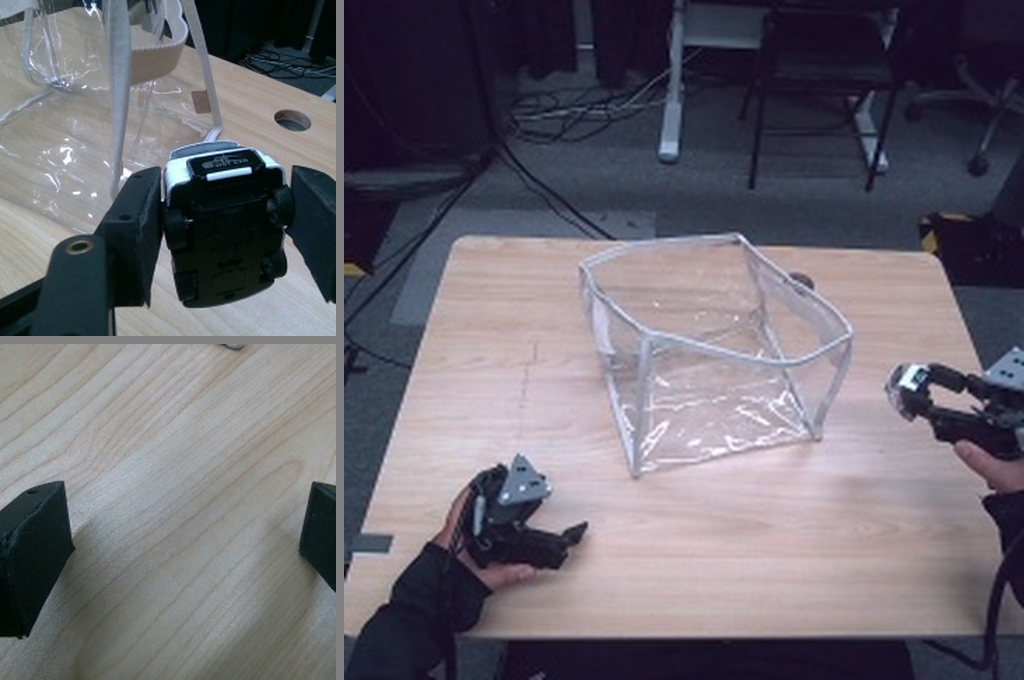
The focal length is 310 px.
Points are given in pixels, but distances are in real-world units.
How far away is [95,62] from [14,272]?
13.50 inches

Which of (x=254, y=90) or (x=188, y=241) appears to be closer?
(x=188, y=241)

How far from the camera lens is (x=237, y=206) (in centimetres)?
8.7

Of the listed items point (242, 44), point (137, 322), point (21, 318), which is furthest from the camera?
point (242, 44)

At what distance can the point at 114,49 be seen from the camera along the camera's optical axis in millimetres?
138

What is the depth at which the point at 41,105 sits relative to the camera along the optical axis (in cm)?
41.1

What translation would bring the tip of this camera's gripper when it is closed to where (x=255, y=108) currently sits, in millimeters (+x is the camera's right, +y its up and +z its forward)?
(99, 88, 297)

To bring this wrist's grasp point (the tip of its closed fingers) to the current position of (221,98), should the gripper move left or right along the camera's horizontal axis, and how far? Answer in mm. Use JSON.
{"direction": "right", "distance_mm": 56}

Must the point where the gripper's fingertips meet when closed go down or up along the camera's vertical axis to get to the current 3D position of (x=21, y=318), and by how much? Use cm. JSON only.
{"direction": "down", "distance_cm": 2.4}

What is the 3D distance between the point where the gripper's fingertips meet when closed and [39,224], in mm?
220

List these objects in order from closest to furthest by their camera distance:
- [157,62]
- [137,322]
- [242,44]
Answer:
[157,62] → [137,322] → [242,44]

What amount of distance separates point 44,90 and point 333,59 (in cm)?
195.5

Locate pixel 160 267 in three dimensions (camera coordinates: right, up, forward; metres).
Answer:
(-0.005, -0.081, 0.248)

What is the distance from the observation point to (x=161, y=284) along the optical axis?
23.8 centimetres

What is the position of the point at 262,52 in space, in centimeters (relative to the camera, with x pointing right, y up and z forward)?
(62.3, 76.0, 194.1)

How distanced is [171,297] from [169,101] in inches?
10.40

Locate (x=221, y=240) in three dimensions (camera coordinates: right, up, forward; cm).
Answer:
(1.6, -2.2, 9.0)

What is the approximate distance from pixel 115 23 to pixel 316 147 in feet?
0.98

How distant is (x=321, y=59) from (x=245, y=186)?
6.919 ft

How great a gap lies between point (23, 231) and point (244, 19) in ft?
5.42

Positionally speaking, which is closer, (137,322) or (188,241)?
(188,241)

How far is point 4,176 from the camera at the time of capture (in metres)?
0.32

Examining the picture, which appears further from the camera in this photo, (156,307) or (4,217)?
(4,217)

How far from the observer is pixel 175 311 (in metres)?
0.22

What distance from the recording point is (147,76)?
182 mm

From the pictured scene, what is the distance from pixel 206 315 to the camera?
0.22m

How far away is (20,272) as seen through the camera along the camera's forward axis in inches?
9.83
